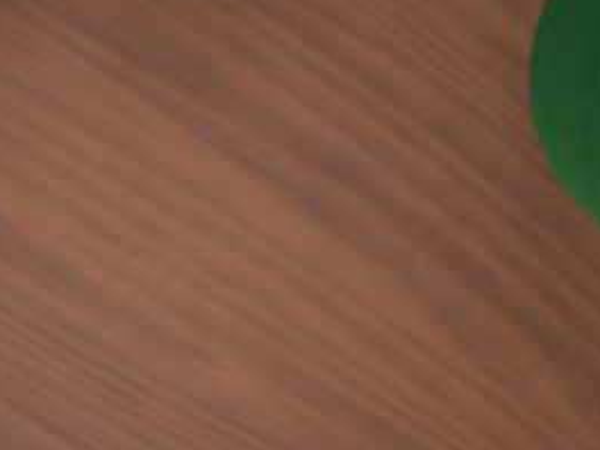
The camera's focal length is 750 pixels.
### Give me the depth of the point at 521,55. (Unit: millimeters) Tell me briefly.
Relative to the camera, the point at 521,55 sits at a depth of 150 millimeters.

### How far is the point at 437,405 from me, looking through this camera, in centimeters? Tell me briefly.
From the lens, the point at 437,405 is about 18.5 centimeters away.

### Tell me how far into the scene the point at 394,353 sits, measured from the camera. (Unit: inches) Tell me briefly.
From the viewpoint of this photo, the point at 394,353 is 7.0 inches away.

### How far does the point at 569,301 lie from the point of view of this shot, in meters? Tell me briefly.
Measured from the camera, the point at 569,301 is 0.175 meters away.

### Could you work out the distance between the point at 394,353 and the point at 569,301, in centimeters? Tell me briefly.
Measured in 3D, the distance from the point at 394,353 to the point at 569,301 is 4.5 centimeters.

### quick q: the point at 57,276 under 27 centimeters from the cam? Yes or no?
yes

